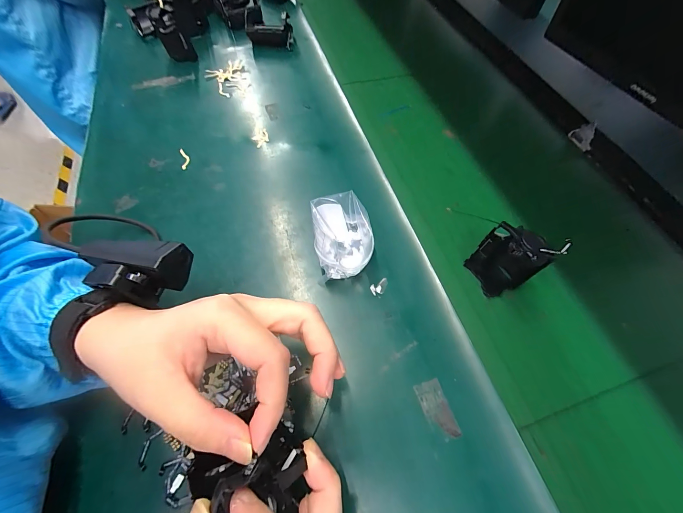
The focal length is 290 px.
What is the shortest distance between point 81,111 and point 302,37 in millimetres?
623

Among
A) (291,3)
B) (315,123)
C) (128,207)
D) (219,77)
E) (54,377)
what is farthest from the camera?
(291,3)

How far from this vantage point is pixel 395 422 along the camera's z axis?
234 mm

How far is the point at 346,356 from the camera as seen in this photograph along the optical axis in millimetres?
258

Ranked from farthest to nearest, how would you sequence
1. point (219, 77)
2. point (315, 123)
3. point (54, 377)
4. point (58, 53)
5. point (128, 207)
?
point (58, 53) > point (219, 77) > point (315, 123) > point (128, 207) > point (54, 377)

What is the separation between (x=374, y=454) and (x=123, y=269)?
0.227m

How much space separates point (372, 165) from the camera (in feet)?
1.175

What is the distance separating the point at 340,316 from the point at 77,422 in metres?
0.222

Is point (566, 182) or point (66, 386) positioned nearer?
point (66, 386)

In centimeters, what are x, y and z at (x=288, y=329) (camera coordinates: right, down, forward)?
(-3.1, 4.3, 16.9)

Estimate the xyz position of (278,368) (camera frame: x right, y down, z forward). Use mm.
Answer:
(-31, 56, 143)

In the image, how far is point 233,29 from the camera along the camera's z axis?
1.726 feet

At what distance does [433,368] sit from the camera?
250mm

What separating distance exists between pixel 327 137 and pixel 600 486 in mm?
440

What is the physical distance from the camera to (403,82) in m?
0.468

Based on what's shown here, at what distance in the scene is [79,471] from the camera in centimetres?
21.5

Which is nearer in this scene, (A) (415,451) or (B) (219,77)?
(A) (415,451)

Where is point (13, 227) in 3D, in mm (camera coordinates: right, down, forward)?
(-302, -27, 265)

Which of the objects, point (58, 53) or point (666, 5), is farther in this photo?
point (58, 53)

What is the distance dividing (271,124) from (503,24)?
846 millimetres

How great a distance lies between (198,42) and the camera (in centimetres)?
51.7

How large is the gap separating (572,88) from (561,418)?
0.614 meters

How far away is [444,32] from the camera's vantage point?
0.718 meters
